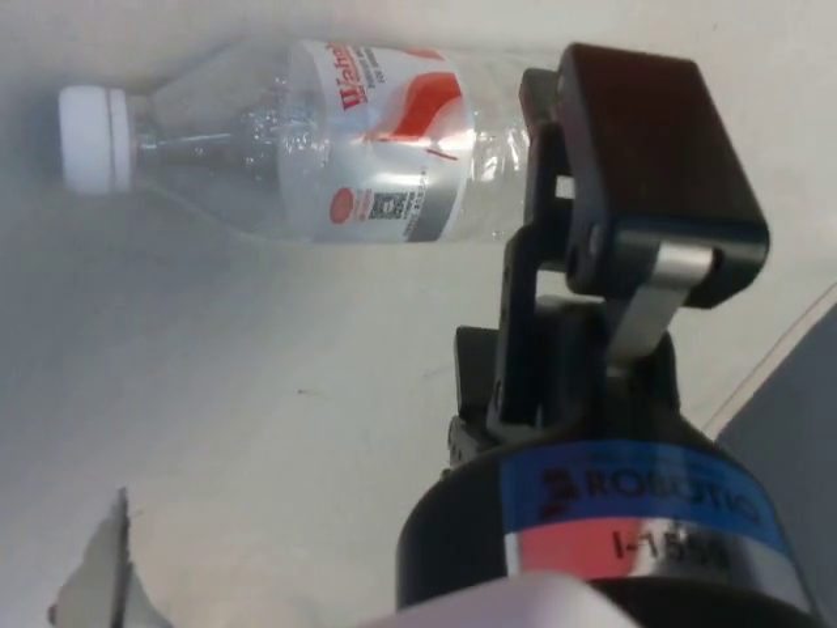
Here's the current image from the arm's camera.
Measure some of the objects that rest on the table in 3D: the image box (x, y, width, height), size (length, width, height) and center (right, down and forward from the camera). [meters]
1. clear plastic bottle: [59, 41, 498, 201]; [0.158, 0.051, 0.062]; [-0.031, -0.062, 0.265] m

